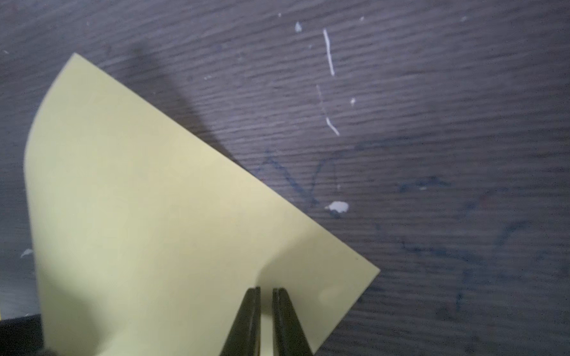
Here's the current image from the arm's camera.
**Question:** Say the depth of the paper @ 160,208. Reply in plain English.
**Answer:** The camera is separated from the paper @ 160,208 by 9.7 cm.

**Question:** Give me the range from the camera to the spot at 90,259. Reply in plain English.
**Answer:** From the viewpoint of this photo, the spot at 90,259 is 9.7 cm away.

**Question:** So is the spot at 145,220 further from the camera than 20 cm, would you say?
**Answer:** No

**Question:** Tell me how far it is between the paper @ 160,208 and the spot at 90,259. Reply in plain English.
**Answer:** The distance from the paper @ 160,208 to the spot at 90,259 is 4.2 cm.

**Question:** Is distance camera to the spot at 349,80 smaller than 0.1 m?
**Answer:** Yes

